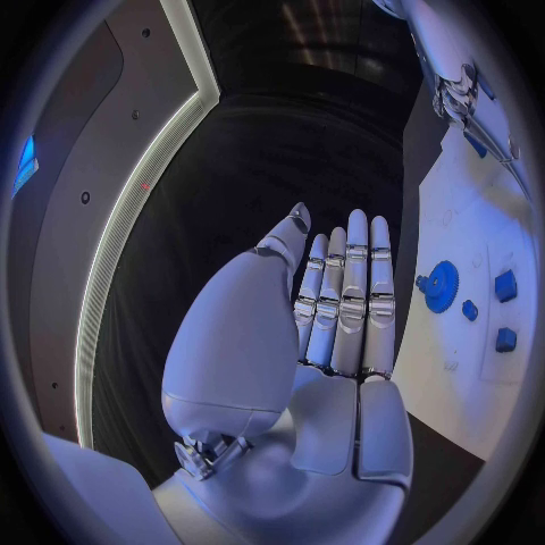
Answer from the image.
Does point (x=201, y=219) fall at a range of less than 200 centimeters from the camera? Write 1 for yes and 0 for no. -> 1
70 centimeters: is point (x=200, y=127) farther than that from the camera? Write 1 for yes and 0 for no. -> 1
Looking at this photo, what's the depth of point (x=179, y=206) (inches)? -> I'd say 33.3 inches.
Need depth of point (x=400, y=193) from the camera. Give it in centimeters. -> Roughly 58.7 centimeters.
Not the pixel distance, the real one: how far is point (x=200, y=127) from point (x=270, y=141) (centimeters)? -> Best guess: 87.9 centimeters.
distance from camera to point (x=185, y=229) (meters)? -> The camera is 0.777 meters from point (x=185, y=229).
